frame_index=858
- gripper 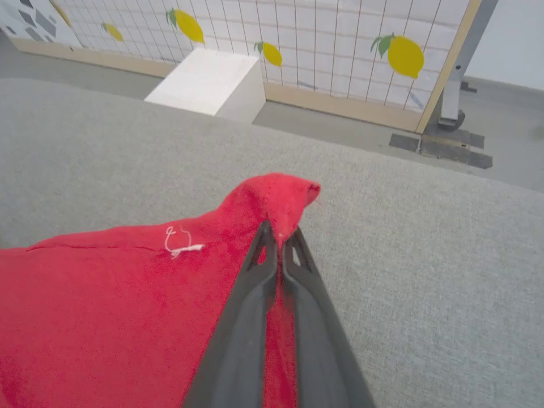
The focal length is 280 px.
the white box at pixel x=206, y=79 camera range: 75.1 centimetres
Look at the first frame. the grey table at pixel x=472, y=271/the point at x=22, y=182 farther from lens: the point at x=22, y=182
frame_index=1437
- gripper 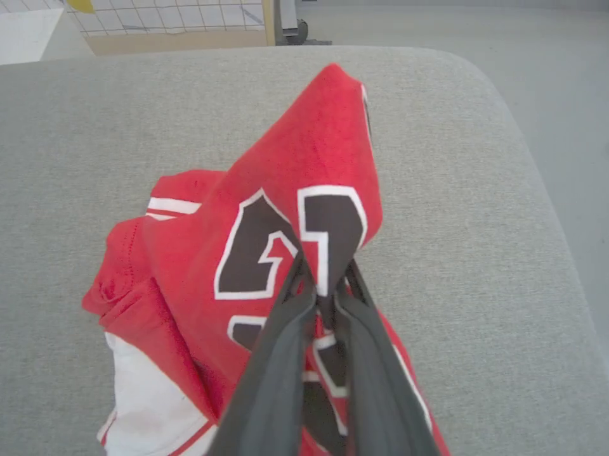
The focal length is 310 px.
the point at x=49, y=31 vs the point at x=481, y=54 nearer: the point at x=49, y=31
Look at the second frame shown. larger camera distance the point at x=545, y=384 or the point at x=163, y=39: the point at x=163, y=39
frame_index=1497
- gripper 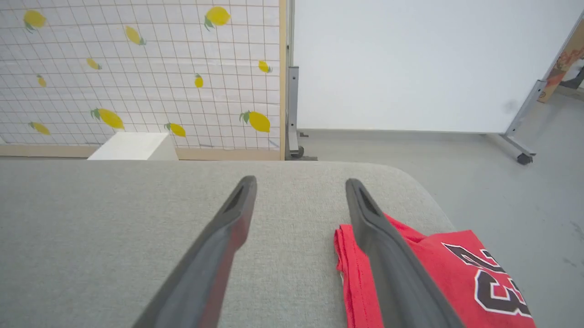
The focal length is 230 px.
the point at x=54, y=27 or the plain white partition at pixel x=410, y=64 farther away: the plain white partition at pixel x=410, y=64
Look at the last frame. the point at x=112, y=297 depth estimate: 22.9 centimetres
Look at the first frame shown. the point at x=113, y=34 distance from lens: 93.2 centimetres
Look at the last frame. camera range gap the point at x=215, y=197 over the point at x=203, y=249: 28.2 centimetres
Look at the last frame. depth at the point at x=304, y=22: 83.7 centimetres
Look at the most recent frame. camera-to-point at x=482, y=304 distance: 22.0 centimetres
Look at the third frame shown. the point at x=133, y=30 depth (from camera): 68.6 centimetres
